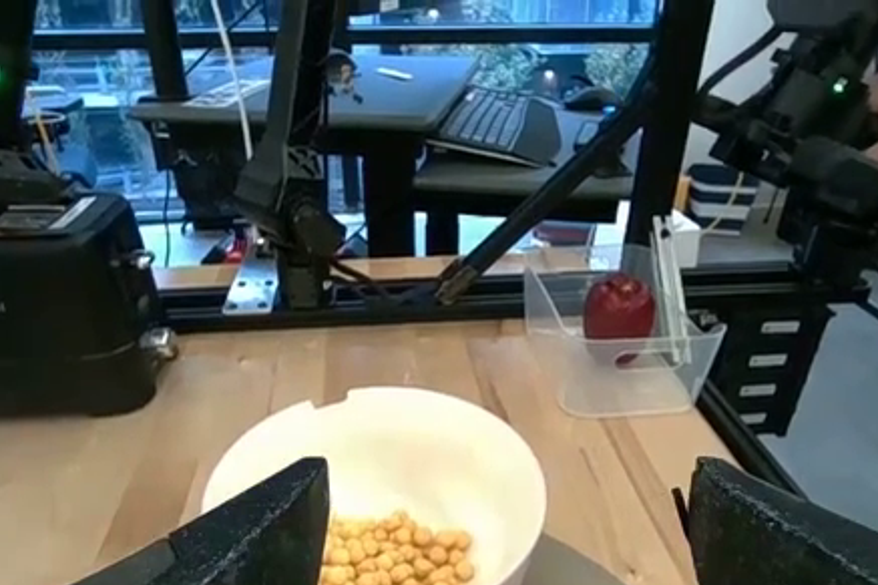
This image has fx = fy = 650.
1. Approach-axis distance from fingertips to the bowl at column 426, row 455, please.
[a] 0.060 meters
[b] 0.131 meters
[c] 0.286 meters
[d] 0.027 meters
c
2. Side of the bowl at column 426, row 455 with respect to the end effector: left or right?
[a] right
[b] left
b
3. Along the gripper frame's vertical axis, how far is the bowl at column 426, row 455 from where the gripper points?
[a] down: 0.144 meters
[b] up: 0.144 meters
a
